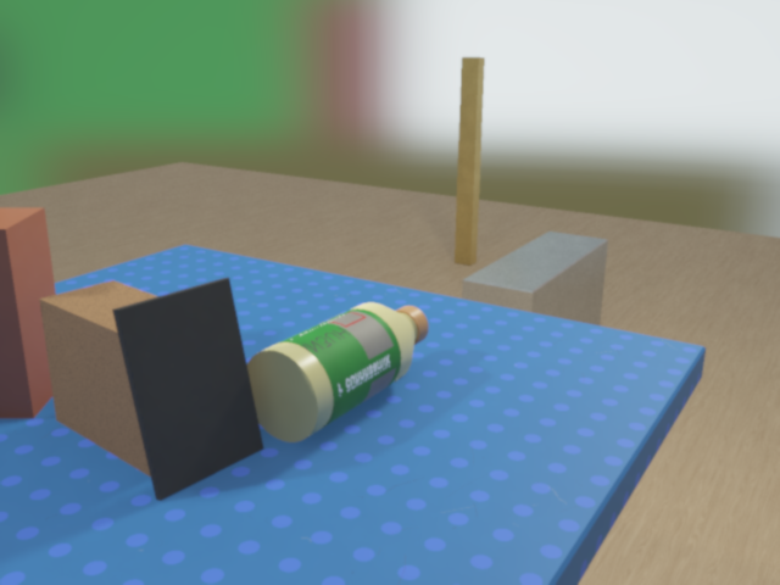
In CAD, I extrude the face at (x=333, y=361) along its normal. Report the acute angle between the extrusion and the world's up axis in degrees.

48 degrees

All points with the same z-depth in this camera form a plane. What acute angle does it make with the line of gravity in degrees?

18 degrees

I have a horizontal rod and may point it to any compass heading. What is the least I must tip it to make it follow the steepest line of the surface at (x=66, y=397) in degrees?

90 degrees

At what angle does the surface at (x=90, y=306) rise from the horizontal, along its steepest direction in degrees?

0 degrees

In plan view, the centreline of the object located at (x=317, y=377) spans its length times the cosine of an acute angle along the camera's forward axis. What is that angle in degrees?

34 degrees

